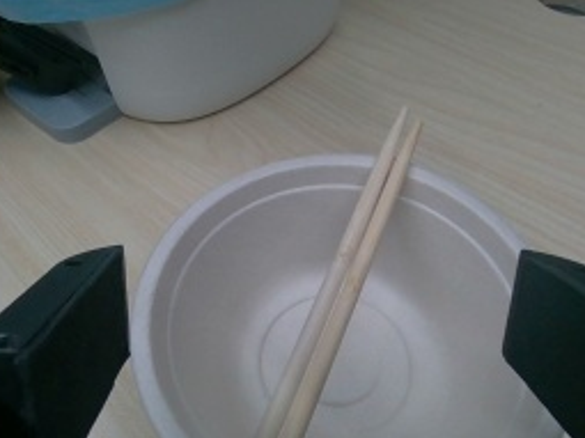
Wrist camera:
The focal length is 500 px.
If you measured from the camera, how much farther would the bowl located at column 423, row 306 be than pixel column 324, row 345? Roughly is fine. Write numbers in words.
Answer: Six centimetres.
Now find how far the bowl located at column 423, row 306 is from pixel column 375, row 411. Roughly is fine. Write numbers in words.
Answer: Five centimetres.
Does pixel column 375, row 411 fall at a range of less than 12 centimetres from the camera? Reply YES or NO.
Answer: NO.
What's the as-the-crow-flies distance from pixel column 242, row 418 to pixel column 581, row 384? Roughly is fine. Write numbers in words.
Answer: Twelve centimetres.
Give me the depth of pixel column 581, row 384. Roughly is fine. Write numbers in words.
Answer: Eight centimetres.
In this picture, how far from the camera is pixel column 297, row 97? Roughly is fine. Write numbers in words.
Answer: Twenty-nine centimetres.
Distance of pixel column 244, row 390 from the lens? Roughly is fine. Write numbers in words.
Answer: Eighteen centimetres.
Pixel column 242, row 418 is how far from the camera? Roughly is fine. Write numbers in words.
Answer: Seventeen centimetres.
